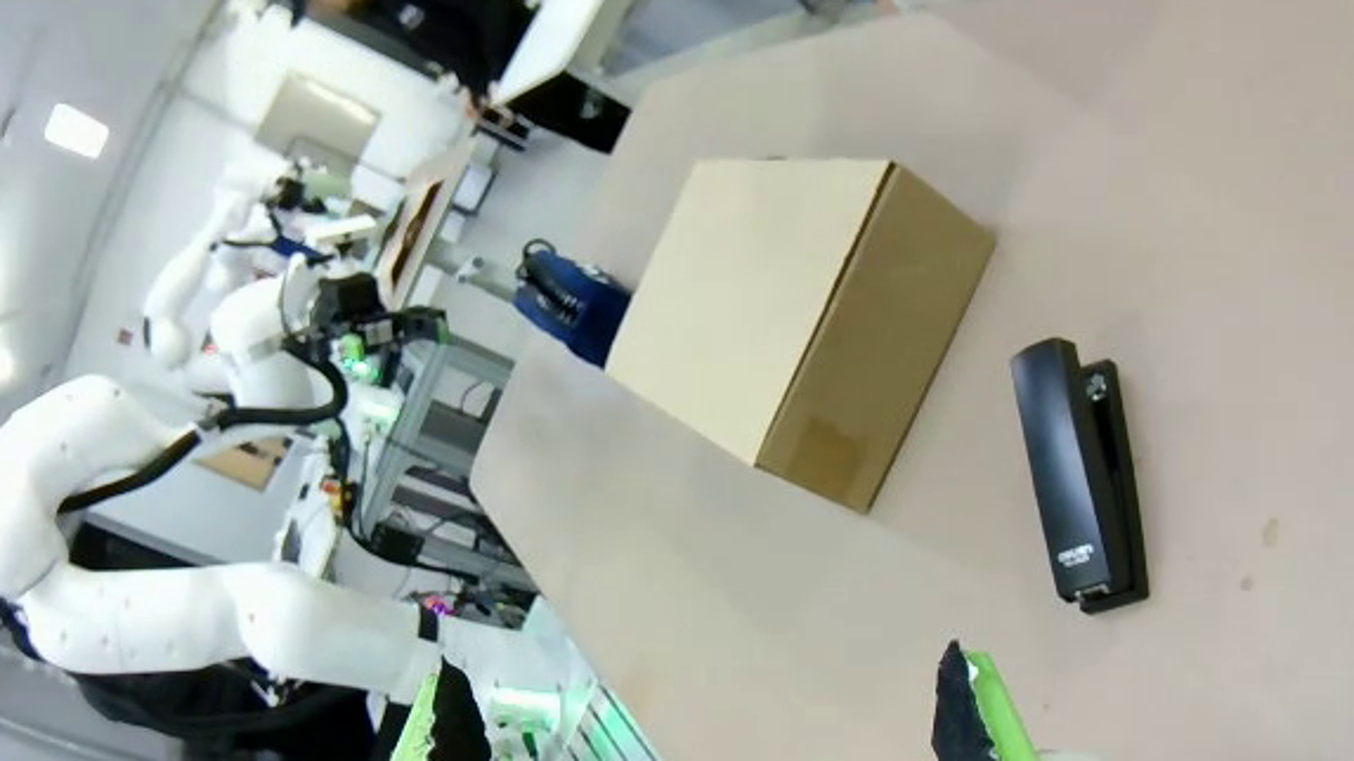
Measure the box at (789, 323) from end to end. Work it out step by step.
Physical size ≈ 18.1 cm
Opposite edges: (730, 449), (866, 161)
Size in pixels = √((866 − 730)² + (449 − 161)²) = 318 px
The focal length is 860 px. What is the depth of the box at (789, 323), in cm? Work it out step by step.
Distance from the camera = focal length × physical size / size in pixels = 860 × 18.1 / 318 = 48.9 cm
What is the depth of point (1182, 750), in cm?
28.8
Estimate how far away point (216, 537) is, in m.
5.324
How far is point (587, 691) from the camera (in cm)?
94.4
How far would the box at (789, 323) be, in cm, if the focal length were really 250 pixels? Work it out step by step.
Distance from the camera = focal length × physical size / size in pixels = 250 × 18.1 / 318 = 14.2 cm
